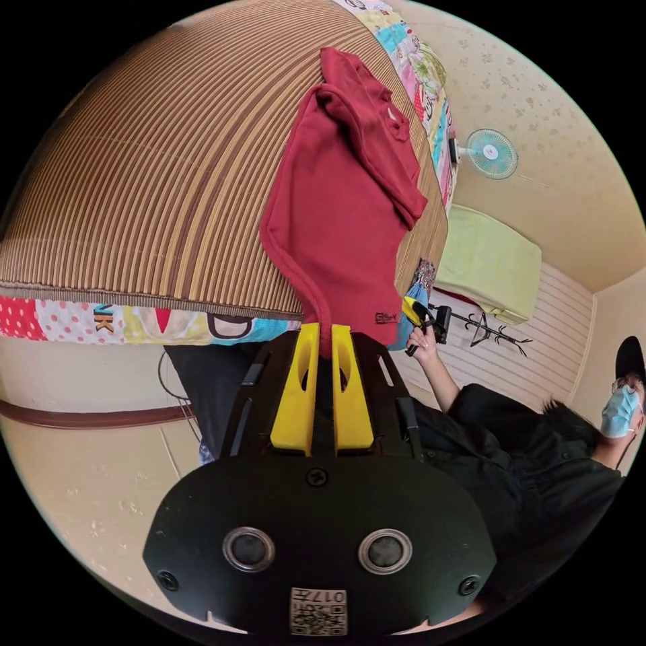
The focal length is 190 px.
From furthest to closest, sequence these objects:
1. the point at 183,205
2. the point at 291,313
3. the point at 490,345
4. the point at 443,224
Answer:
the point at 490,345 → the point at 443,224 → the point at 291,313 → the point at 183,205

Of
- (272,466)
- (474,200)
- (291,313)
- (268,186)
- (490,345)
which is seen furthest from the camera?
(490,345)

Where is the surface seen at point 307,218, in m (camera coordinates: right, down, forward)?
(-0.030, -0.167, 0.255)

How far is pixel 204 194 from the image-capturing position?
0.140 m

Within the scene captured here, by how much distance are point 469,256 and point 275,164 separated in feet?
7.218

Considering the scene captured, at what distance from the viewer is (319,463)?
51mm

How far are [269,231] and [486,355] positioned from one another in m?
2.711

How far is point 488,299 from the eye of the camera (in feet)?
5.293

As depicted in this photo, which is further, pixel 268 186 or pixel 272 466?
pixel 268 186

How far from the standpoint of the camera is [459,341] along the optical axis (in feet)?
6.893

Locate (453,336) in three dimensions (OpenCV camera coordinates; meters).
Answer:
(1.652, 0.075, 2.149)

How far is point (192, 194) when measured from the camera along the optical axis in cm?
13.2

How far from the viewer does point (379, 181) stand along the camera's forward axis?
332 millimetres

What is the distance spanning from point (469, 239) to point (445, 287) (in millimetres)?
622

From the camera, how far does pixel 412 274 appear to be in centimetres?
78.7

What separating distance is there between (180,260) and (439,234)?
1216mm

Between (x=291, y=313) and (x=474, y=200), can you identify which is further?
(x=474, y=200)

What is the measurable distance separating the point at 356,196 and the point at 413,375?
2.640 m

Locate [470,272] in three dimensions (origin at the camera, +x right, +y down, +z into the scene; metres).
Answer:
(1.530, -0.618, 1.620)

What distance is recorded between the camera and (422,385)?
2.414 meters

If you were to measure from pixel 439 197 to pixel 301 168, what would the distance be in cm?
97.4

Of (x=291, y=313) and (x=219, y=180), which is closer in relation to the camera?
(x=219, y=180)

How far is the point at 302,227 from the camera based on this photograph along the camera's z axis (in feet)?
0.838
